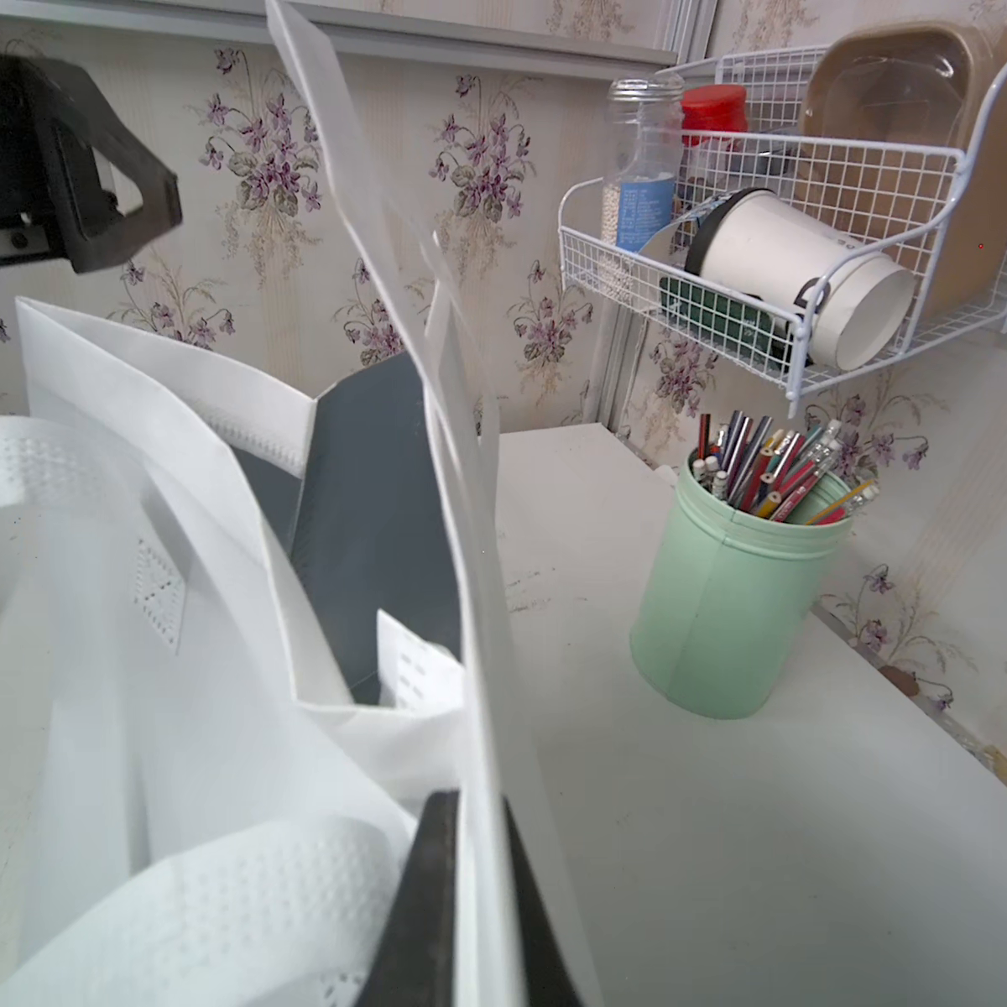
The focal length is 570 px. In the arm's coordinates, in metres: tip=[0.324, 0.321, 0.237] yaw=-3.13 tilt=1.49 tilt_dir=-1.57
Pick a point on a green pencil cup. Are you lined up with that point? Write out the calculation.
Green pencil cup: pixel (738, 568)
Where the gripper would land if lowered straight down: (459, 822)
Offset right in the picture ≈ 0.179 m
Offset up in the picture ≈ 0.220 m
Picture right, in the arm's axes = (cos(yaw), sin(yaw)) = (cos(-3.13), sin(-3.13)) = (-1.000, -0.012)
Picture up, in the arm's axes = (-sin(yaw), cos(yaw)) = (0.012, -1.000)
Move = offset right * picture right + offset up * picture up = 0.179 * (-1.000, -0.012) + 0.220 * (0.012, -1.000) = (-0.176, -0.222) m
New position = tip + move = (0.324, 0.321) + (-0.176, -0.222) = (0.148, 0.099) m
Length of the move = sqrt((-0.176)^2 + (-0.222)^2) = 0.283 m
Lined up (within 0.02 m)? 0.283 >= 0.02, so no
